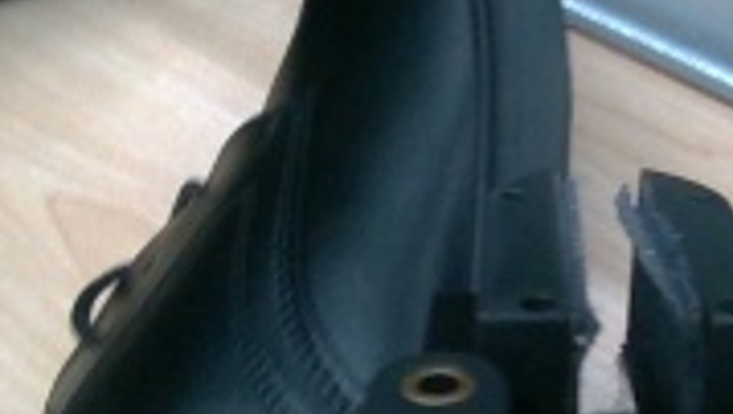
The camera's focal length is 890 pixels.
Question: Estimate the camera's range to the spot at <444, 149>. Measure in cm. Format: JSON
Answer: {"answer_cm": 16.6}

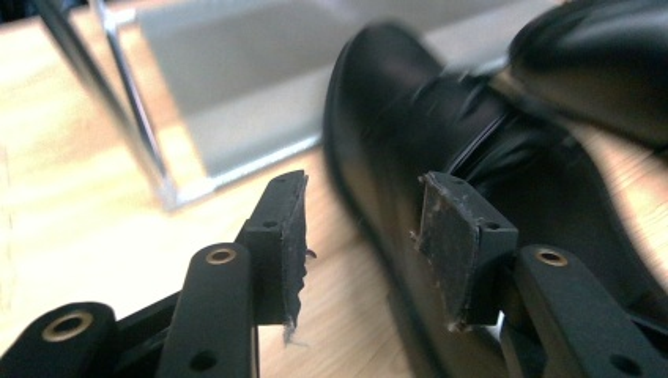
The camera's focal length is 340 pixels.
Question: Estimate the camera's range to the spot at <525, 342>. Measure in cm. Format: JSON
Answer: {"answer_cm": 6.7}

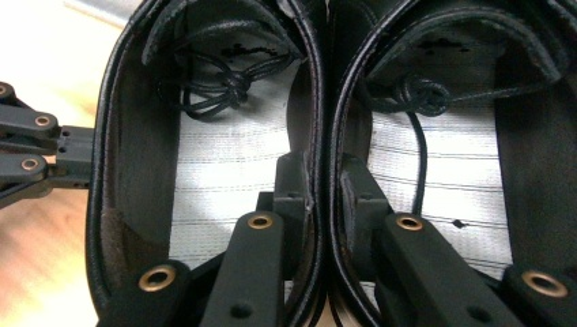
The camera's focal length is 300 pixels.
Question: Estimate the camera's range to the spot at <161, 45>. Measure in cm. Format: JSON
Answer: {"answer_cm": 13.0}

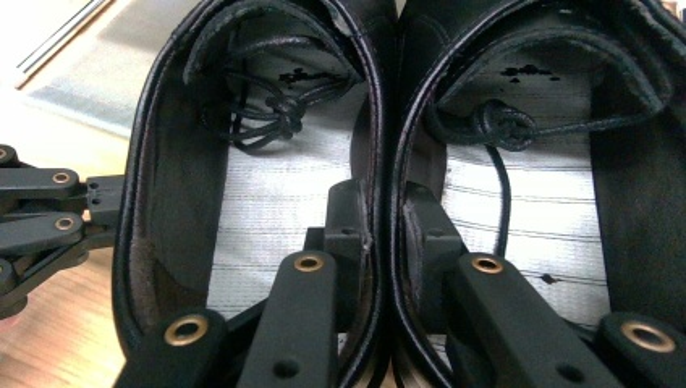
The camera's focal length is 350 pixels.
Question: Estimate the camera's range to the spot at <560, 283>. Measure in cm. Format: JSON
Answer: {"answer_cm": 16.7}

